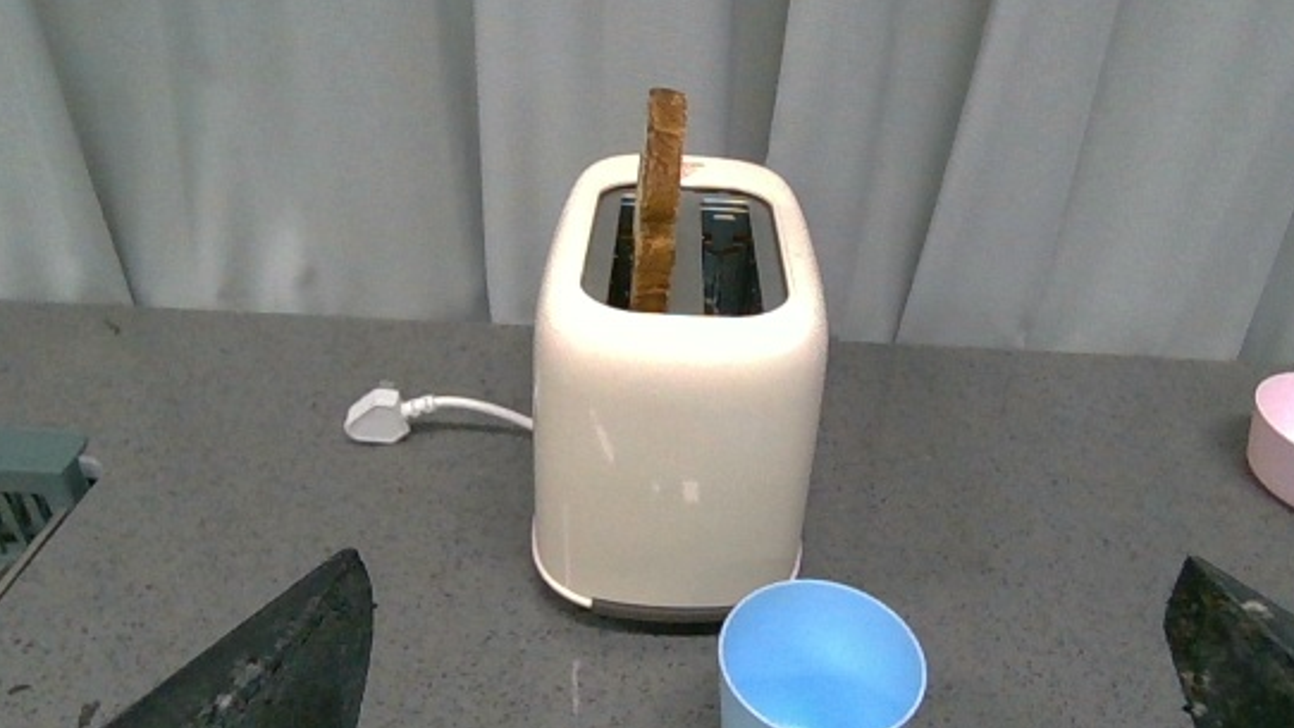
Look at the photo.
| the toaster at pixel (x=672, y=416) distance from viewpoint | 0.39 m. |
| length estimate for the toaster at pixel (x=672, y=416) | 0.24 m. |
| the toaster at pixel (x=672, y=416) - width | 0.12 m. |
